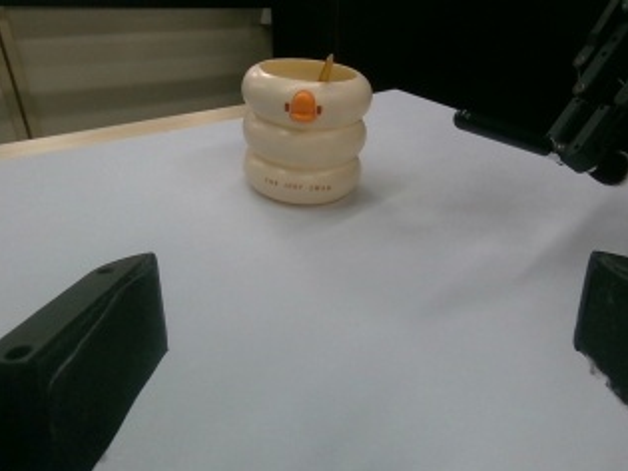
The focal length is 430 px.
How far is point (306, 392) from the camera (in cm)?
20.8
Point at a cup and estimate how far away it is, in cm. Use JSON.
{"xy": [306, 130], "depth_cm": 32.3}
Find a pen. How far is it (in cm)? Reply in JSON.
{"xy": [501, 130], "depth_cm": 25.3}
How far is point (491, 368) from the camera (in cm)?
22.9
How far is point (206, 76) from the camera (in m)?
1.73
